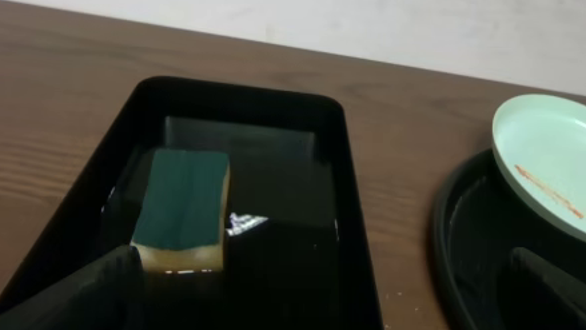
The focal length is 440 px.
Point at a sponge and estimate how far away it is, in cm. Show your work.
Pixel: (178, 237)
Opposite edges: (141, 209), (225, 214)
Apparent size = √((225 - 141)² + (214 - 209)²) = 84 px
Actual size ≈ 5.3 cm
Distance from the camera = focal length · actual size / apparent size = 440 · 5.3 / 84 = 27.8 cm
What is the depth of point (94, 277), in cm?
7.8
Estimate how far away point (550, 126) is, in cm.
46.5
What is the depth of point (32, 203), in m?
0.303
